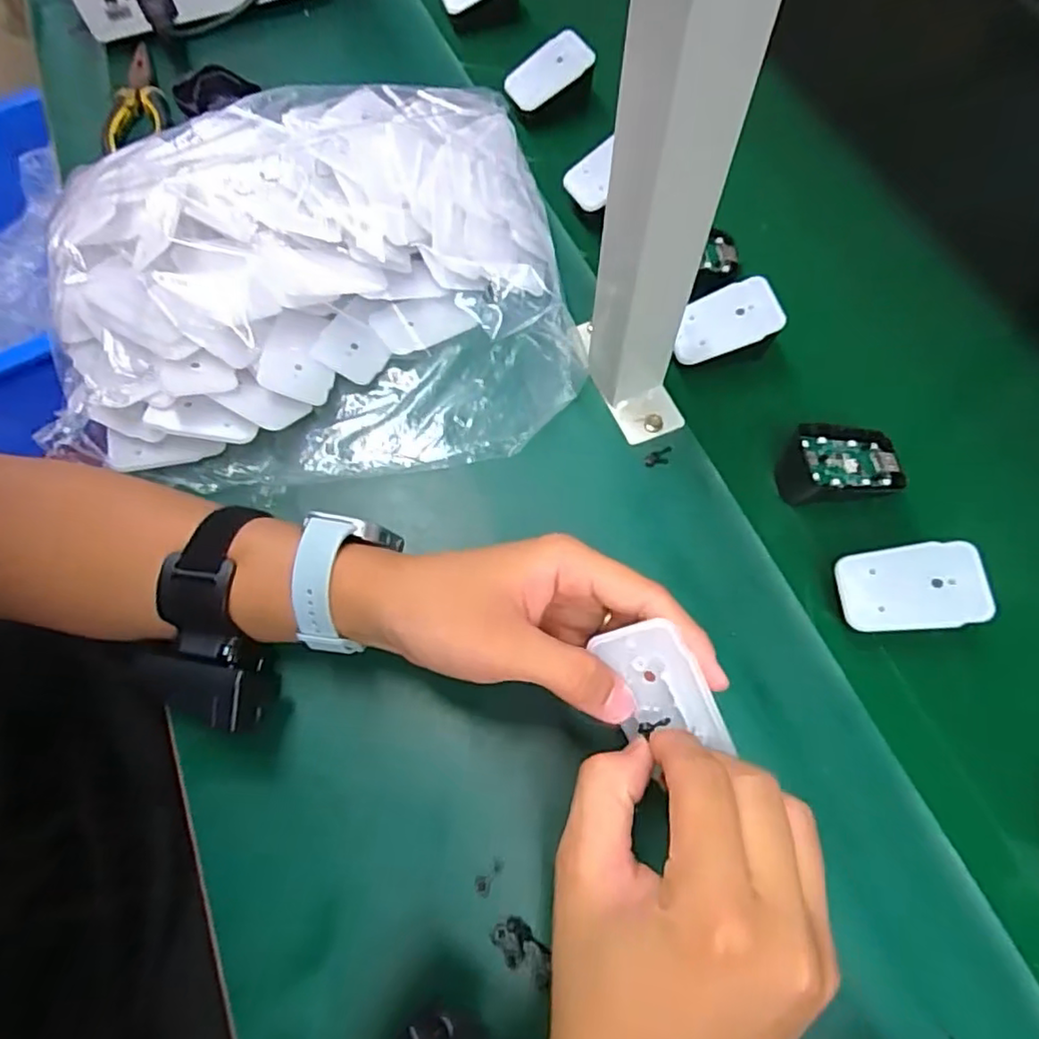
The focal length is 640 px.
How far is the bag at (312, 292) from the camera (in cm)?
41.6
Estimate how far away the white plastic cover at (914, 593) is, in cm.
34.1
